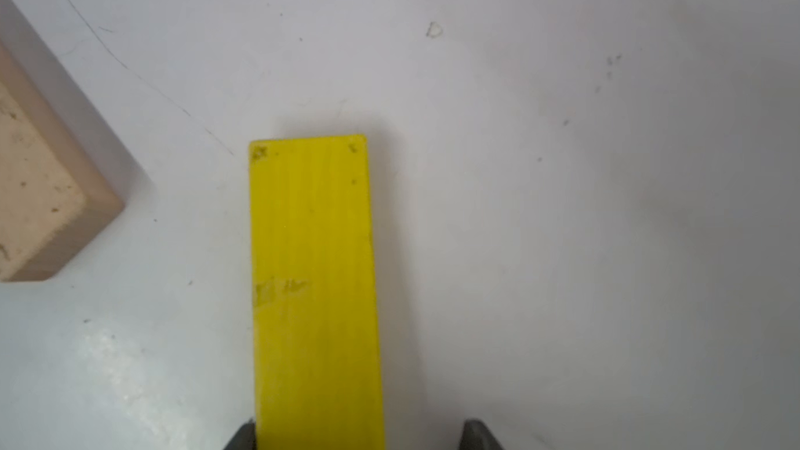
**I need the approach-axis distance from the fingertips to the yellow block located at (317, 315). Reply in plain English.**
The approach-axis offset between the TCP and the yellow block located at (317, 315) is 0.7 cm.

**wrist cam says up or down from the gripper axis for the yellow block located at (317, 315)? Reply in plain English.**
In the gripper's camera frame, the direction toward the yellow block located at (317, 315) is up.

